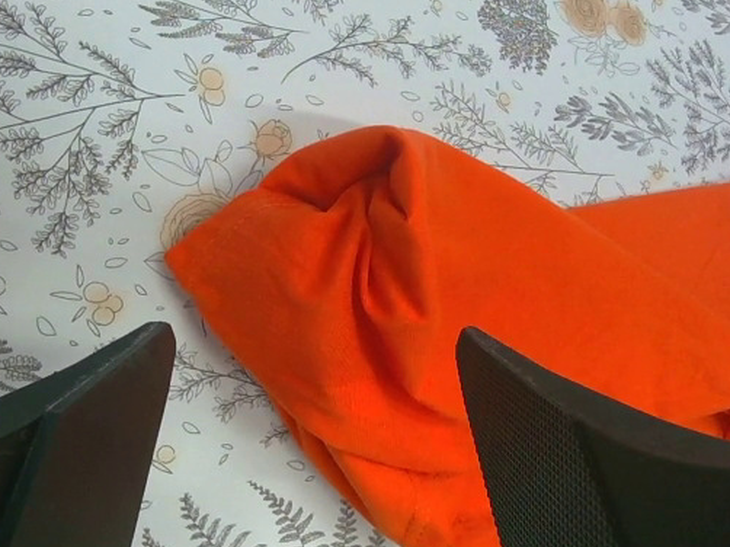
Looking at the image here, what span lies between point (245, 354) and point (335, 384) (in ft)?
0.12

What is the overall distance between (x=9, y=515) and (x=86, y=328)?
161mm

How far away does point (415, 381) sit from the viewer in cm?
22.4

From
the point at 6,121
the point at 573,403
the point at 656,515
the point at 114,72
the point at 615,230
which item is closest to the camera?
the point at 656,515

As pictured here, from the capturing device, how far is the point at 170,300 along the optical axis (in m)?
0.23

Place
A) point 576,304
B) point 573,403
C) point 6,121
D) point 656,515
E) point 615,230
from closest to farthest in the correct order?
1. point 656,515
2. point 573,403
3. point 6,121
4. point 576,304
5. point 615,230

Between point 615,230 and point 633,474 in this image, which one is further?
point 615,230

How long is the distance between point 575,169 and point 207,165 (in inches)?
8.79

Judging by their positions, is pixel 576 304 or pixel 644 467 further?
pixel 576 304

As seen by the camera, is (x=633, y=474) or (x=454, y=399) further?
(x=454, y=399)

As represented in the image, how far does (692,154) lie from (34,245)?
411 millimetres

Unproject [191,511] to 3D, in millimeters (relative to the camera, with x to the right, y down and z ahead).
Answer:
(-72, 98, 230)

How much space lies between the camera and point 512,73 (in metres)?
0.34

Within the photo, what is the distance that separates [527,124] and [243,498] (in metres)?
0.25

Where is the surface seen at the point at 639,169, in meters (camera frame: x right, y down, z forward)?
(0.176, -0.067, 0.381)

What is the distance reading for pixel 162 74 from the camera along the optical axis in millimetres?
239

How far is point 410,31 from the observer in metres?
0.30

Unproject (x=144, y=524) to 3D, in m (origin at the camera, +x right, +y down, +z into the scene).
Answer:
(-0.088, 0.101, 0.221)

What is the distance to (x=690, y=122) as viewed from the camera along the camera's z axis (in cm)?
41.0

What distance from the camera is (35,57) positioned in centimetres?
21.5

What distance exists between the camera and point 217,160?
0.25 metres

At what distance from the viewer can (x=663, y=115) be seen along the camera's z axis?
398 millimetres

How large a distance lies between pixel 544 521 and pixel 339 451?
13.6cm
